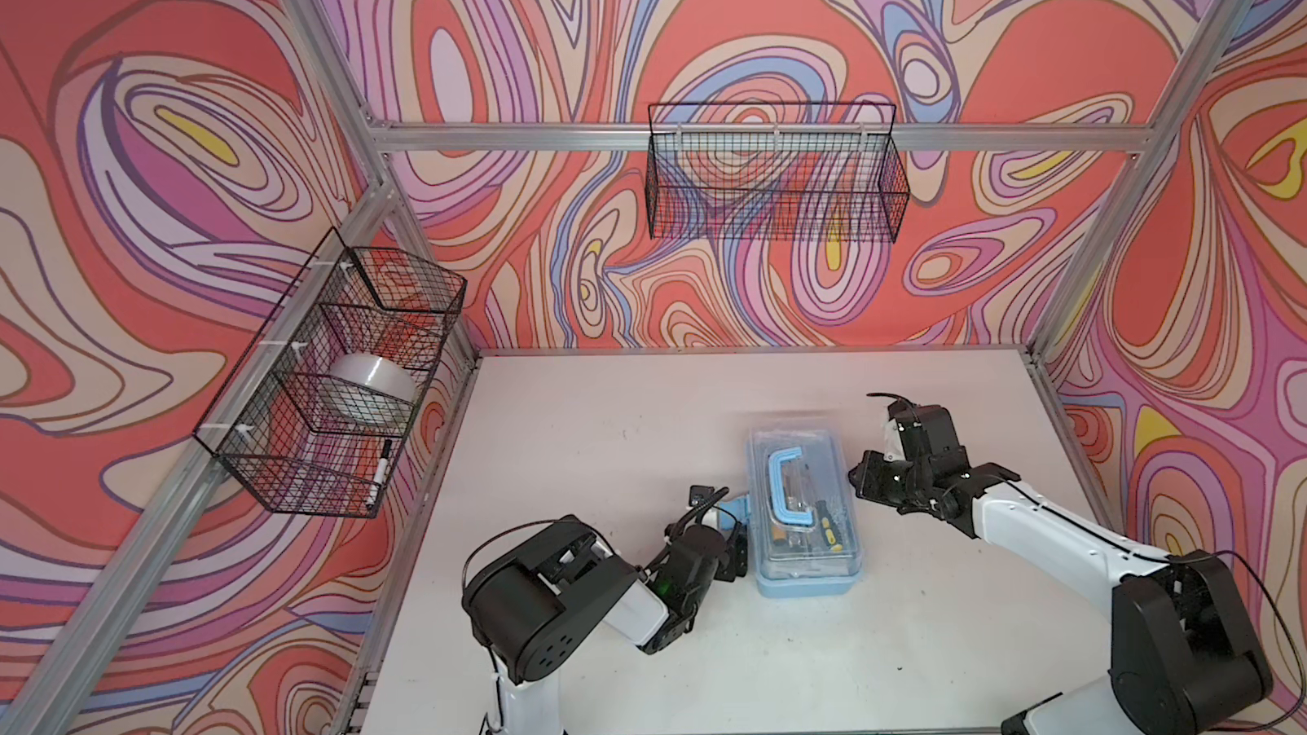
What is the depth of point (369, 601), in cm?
93.8
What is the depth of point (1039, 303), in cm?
120.9
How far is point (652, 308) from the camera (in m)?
1.202
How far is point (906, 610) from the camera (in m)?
0.889
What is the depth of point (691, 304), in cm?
120.0
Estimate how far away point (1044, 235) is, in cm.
109.4
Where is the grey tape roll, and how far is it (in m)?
(374, 388), 0.726 m
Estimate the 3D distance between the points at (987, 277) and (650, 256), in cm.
65.3
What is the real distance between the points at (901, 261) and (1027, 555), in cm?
69.9
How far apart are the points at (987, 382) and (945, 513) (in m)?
0.730
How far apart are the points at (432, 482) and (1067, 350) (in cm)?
124.5
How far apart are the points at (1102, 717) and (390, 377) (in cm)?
85.7
